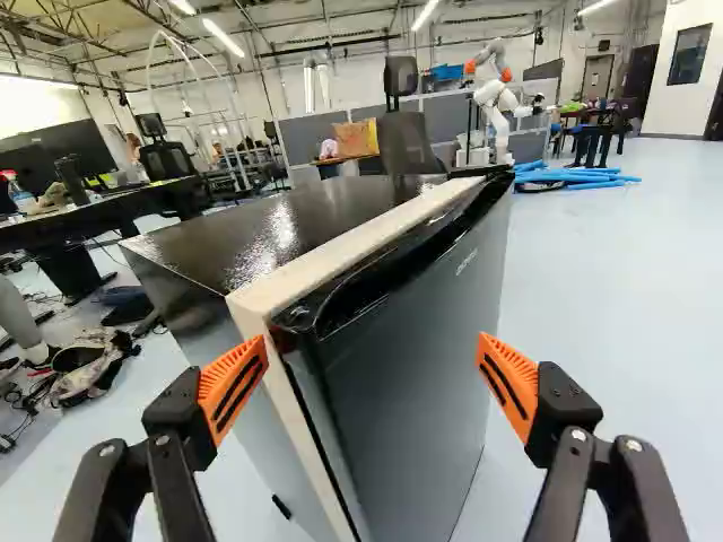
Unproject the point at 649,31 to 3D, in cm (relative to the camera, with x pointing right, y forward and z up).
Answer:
(584.1, 527.3, 529.1)

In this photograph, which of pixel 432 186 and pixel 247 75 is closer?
pixel 432 186

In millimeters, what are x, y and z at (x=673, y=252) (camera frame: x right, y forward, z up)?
(1892, 1637, 184)

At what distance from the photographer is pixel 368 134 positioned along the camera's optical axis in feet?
8.891

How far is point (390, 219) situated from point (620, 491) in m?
0.254

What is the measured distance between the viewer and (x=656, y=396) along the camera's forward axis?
86.0 cm

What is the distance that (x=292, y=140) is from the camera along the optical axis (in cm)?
308.3

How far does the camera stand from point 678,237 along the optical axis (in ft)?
5.868

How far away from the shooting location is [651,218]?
83.64 inches

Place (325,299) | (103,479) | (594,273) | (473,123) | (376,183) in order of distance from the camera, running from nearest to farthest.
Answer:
(103,479)
(325,299)
(376,183)
(594,273)
(473,123)

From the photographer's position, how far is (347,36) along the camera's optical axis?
6.195m

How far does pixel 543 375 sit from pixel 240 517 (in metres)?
0.972

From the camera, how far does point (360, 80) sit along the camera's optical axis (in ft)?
21.426

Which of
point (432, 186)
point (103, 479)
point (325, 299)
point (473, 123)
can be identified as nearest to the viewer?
point (103, 479)

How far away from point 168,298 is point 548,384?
35.9cm

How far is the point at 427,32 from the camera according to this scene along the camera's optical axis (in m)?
6.324

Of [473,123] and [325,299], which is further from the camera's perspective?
[473,123]

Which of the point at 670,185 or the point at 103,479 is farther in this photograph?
the point at 670,185

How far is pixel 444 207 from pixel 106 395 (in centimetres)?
172.4

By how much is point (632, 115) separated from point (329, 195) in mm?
8943

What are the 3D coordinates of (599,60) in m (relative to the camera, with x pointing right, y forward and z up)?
(5.317, 6.070, 5.183)

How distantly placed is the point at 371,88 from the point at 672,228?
22.212 feet

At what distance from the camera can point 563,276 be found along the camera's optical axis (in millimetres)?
1564
